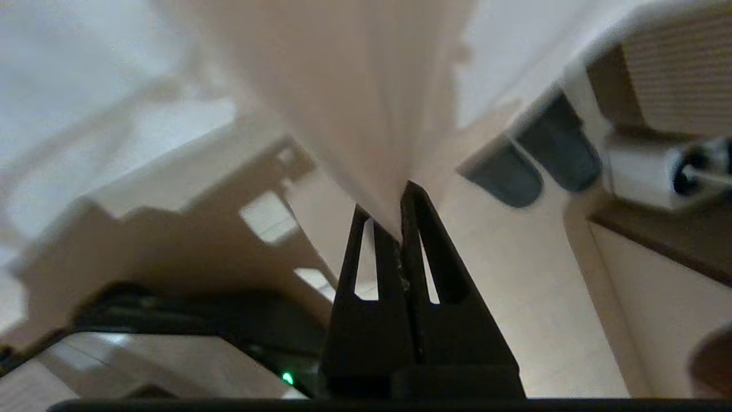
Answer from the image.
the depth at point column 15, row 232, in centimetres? Point column 15, row 232 sits about 58.4 centimetres away.
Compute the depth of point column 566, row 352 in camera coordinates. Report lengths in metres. I'd say 0.868 metres.
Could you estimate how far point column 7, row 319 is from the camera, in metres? Point column 7, row 319 sits about 0.643 metres away.
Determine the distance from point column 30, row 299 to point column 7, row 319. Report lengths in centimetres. Best guess: 5.8 centimetres.
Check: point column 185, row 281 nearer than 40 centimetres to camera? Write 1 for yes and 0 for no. 0
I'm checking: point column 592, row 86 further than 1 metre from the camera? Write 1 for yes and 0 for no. 0
